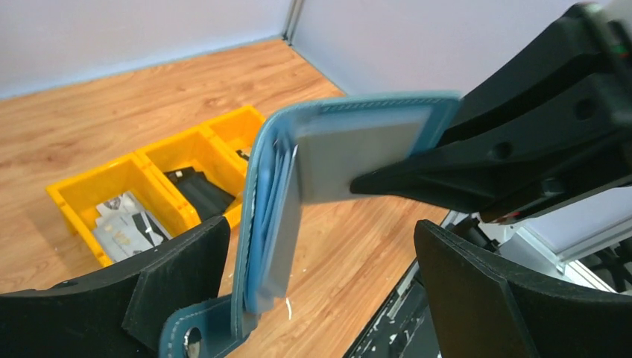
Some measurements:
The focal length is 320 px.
Question: Is the spot at pixel (368, 282) less than 0.3 meters away from where the picture was taken? (Y/N)
Answer: N

Question: At what distance from the camera does the spot at pixel (42, 57) appear? A rough figure will do.
Answer: 0.56 meters

Question: What's the camera's distance to the spot at pixel (103, 145)? A rough figure will do.
Answer: 0.56 meters

Question: Give me the depth of the spot at pixel (243, 254). A rough figure will do.
Answer: 0.11 meters

